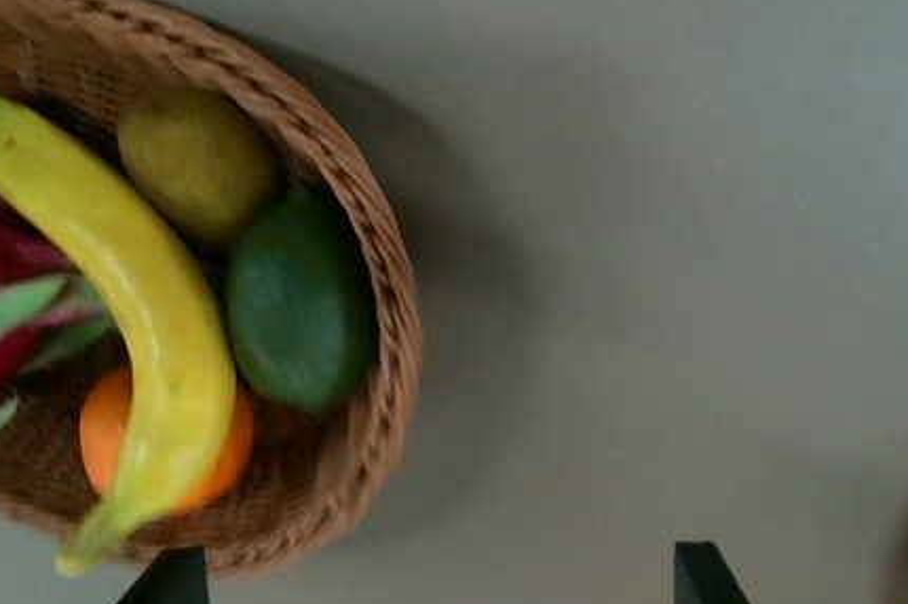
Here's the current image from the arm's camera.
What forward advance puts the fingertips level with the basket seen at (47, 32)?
21.2 cm
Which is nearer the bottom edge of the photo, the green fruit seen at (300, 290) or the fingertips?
The fingertips
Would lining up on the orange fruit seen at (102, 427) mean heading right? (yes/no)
No
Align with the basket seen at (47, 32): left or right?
Left
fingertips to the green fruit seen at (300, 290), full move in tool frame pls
Left by 6.1 cm / up by 3.2 cm / forward by 15.0 cm
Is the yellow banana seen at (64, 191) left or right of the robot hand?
Left
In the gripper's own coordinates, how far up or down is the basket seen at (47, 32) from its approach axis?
Up by 13.8 cm
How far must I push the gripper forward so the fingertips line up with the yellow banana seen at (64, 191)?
16.1 cm
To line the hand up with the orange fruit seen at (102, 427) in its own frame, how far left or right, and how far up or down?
Left by 15.1 cm / down by 2.9 cm
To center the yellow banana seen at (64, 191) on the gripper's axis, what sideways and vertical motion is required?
Left by 15.4 cm / up by 7.0 cm
